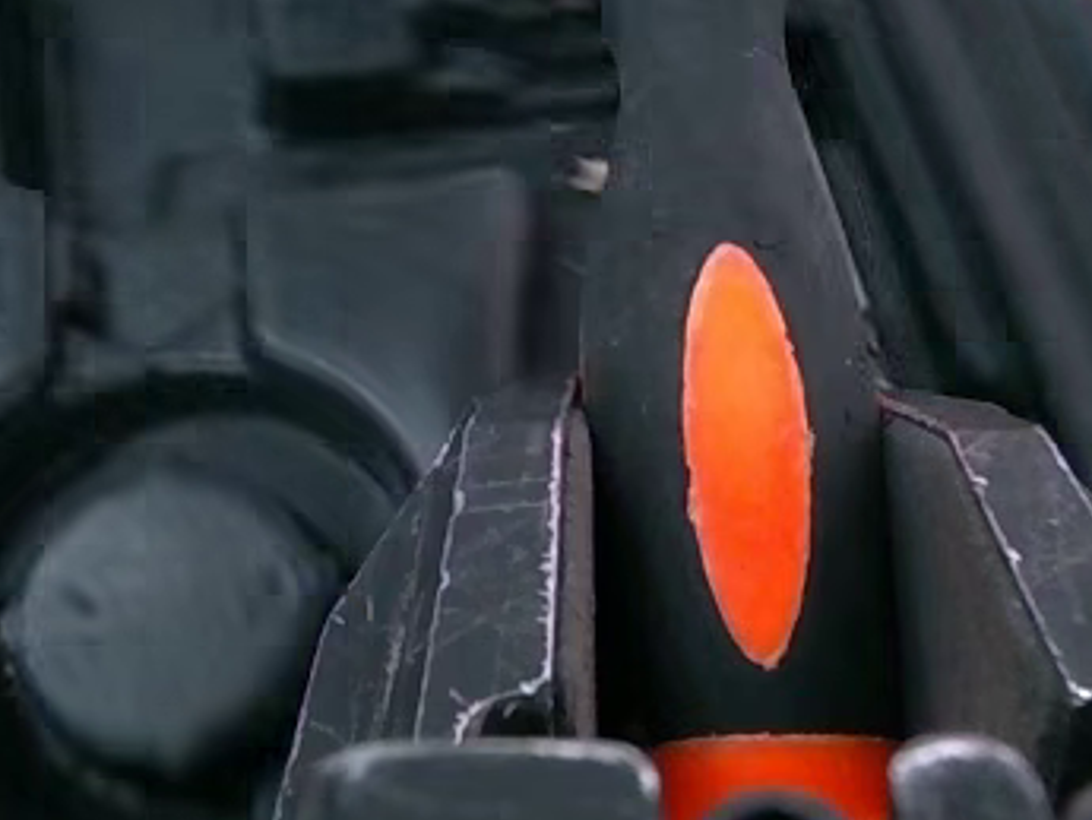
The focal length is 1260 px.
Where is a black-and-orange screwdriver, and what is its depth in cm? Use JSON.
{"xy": [716, 302], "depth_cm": 8.8}
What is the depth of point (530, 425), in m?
0.082
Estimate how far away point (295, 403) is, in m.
0.141
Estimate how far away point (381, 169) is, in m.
0.159
